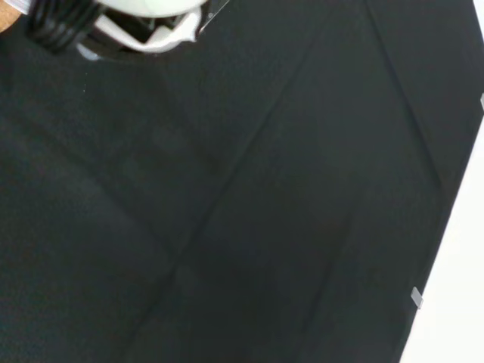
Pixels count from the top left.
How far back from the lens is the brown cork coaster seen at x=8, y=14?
around 26.7 centimetres
